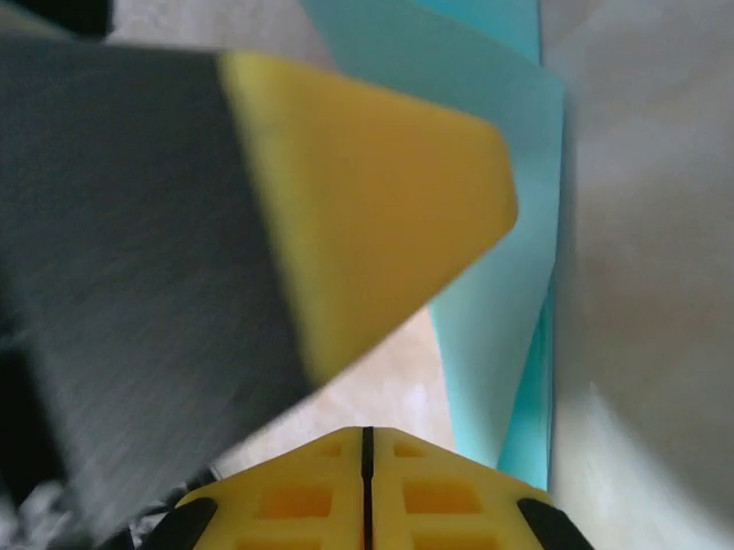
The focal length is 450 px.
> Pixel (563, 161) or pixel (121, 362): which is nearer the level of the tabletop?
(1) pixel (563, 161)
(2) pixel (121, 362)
1
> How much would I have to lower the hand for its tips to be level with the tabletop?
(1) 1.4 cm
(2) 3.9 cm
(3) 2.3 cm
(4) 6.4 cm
2
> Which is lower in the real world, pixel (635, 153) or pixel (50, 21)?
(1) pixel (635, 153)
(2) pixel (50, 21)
1
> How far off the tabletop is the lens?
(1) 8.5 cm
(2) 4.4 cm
1
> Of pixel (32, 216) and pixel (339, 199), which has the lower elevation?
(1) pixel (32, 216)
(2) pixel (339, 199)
2
